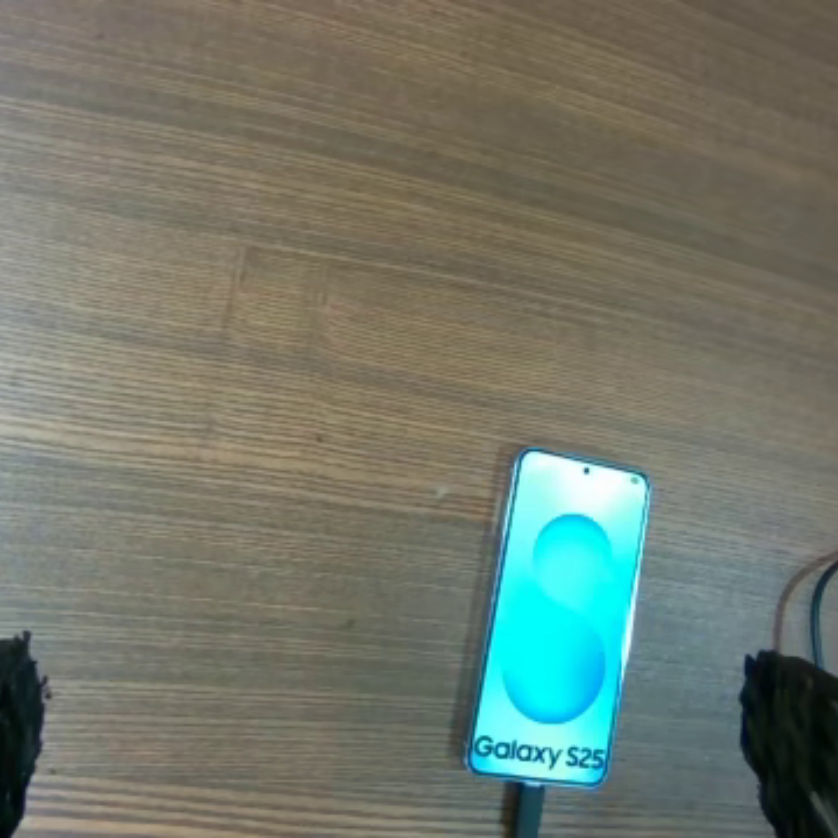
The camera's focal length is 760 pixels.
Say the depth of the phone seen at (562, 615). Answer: About 0.343 meters.
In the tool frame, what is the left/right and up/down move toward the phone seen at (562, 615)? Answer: Right 0.070 meters, down 0.158 meters.
